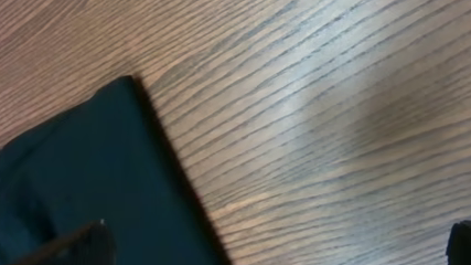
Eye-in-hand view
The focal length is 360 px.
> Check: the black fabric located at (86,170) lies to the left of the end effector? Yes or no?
yes
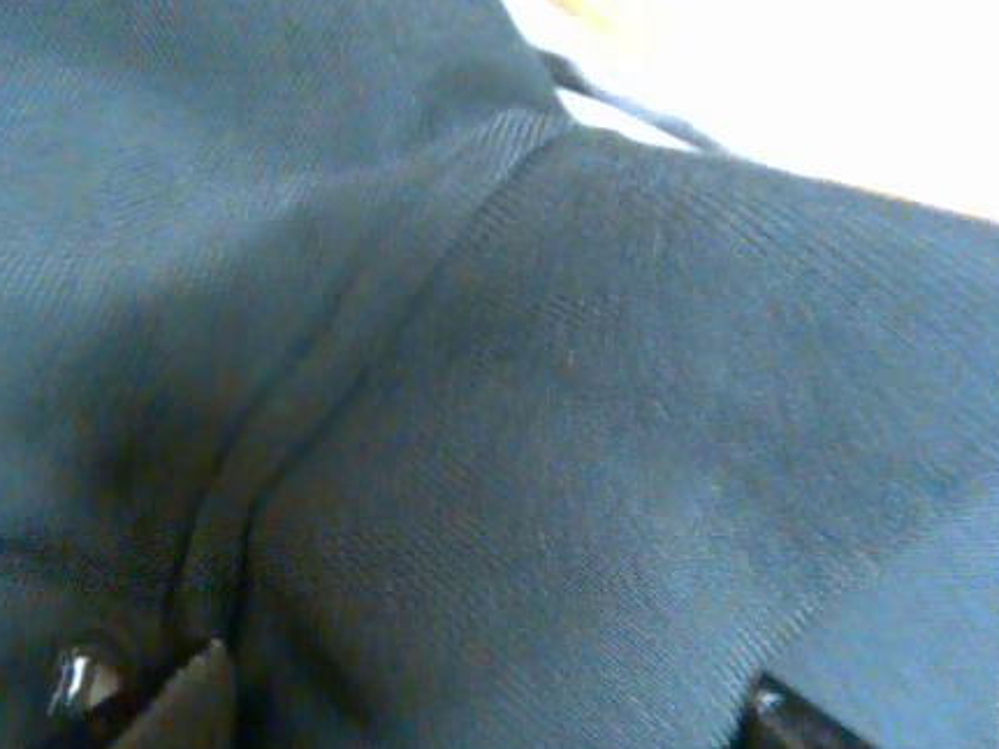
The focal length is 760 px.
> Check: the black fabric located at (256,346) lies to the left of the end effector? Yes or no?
yes
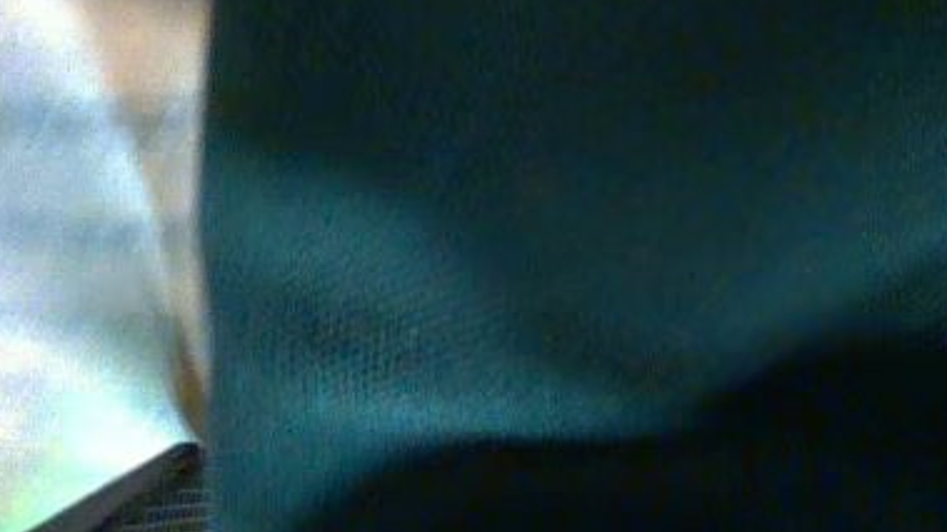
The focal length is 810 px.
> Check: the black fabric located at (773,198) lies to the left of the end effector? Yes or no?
no
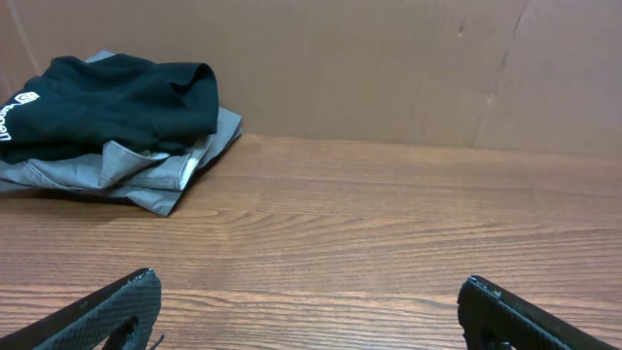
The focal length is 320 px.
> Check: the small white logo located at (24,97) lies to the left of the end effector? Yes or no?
yes
